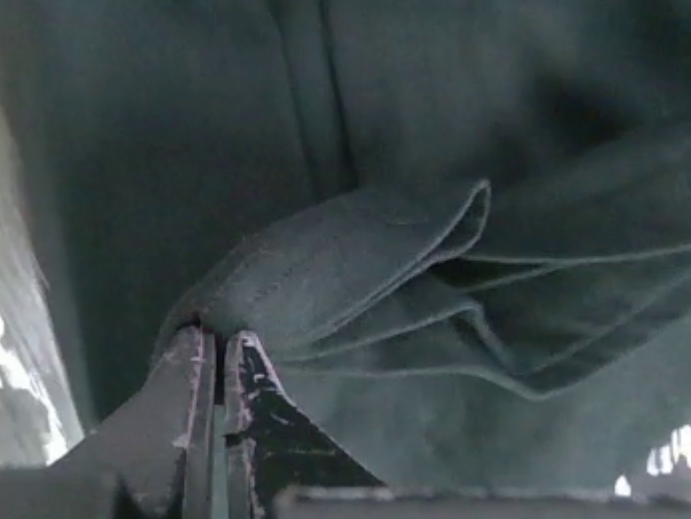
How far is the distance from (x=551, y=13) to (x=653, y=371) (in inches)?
5.29

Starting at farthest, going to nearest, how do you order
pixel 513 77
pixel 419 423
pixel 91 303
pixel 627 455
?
pixel 627 455 → pixel 419 423 → pixel 513 77 → pixel 91 303

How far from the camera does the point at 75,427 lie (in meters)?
0.23

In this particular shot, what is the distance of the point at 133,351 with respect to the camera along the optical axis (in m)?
0.22

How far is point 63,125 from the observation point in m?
0.20

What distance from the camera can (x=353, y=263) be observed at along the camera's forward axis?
6.59 inches

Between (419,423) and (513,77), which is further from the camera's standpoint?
(419,423)

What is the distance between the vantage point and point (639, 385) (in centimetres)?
29.9

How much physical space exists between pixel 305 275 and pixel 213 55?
0.08 metres

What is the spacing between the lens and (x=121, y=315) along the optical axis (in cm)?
21.9

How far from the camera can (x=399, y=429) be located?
0.26 metres

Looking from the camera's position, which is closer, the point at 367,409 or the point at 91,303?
the point at 91,303

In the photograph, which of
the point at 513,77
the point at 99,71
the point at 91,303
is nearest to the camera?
the point at 99,71

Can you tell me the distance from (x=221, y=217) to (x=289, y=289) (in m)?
0.07

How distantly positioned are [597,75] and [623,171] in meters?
0.05

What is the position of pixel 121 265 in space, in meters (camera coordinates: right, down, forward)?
(-0.063, 0.002, 0.215)

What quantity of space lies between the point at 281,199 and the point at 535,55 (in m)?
0.09

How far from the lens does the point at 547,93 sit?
0.25 meters

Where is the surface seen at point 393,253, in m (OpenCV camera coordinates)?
(0.010, -0.001, 0.174)

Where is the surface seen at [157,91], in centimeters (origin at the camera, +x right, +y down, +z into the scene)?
(-5.0, -4.5, 20.2)

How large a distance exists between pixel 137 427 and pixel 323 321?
0.266 ft

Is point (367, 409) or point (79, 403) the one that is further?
point (367, 409)

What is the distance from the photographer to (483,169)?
0.25 m
